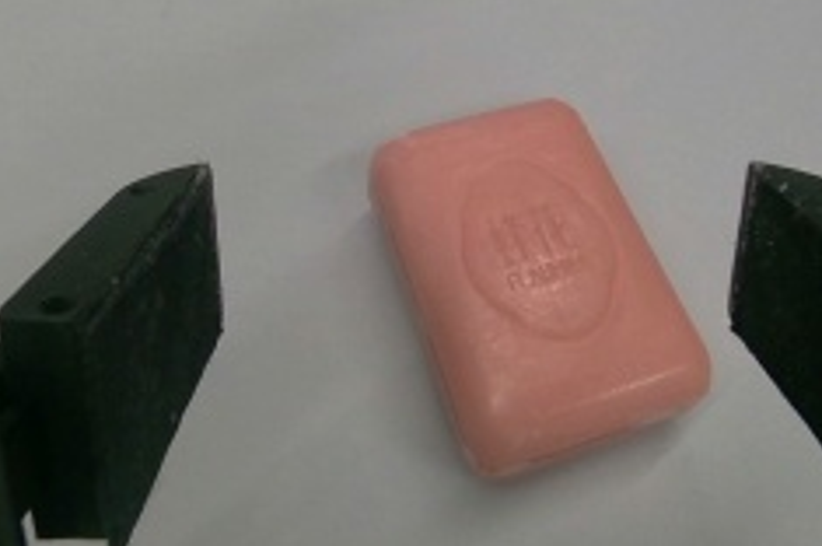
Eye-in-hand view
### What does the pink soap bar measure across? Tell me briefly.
Best guess: 5.2 centimeters.

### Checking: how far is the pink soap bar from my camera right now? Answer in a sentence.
The camera is 15.3 centimeters from the pink soap bar.

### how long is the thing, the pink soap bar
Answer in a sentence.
I'd guess 7.4 centimeters.

